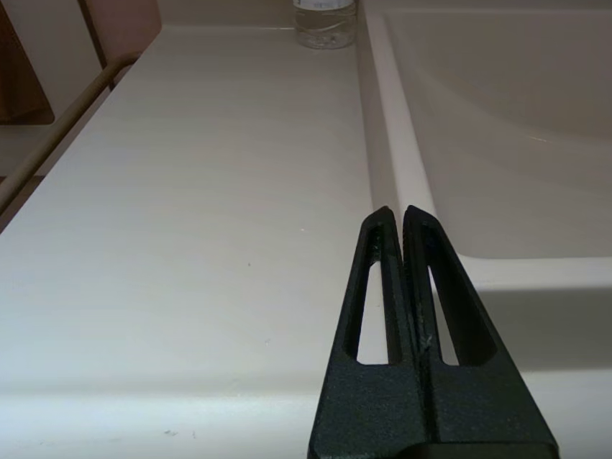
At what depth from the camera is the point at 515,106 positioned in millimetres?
444

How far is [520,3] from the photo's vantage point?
427 millimetres

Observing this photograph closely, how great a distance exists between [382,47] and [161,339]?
259 millimetres

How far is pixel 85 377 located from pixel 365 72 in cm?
29.5

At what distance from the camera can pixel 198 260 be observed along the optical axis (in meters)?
0.271

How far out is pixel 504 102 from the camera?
0.444 metres

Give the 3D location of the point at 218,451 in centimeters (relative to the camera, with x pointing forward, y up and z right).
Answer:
(18.6, -8.9, -3.4)

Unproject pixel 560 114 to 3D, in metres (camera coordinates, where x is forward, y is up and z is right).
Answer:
(0.442, 0.115, 0.255)

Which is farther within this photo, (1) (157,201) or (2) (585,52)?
(2) (585,52)

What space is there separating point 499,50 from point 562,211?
167 mm

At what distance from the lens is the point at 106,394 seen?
0.684ft

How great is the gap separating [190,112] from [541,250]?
302 millimetres

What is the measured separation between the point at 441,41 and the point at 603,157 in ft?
0.648

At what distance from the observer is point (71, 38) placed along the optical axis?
22.95 inches

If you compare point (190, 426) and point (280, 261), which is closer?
point (190, 426)

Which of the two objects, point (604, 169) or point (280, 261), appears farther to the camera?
point (604, 169)

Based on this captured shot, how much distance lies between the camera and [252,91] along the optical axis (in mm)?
434

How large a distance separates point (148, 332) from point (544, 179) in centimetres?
35.0

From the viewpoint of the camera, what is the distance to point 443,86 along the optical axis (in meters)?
0.442

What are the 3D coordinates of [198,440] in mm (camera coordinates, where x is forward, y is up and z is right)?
(190, -86, -43)

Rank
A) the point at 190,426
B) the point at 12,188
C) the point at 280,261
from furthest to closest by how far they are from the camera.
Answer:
the point at 12,188, the point at 280,261, the point at 190,426

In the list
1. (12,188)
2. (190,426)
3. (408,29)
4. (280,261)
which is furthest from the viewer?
(408,29)

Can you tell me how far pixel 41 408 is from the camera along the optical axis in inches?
8.09
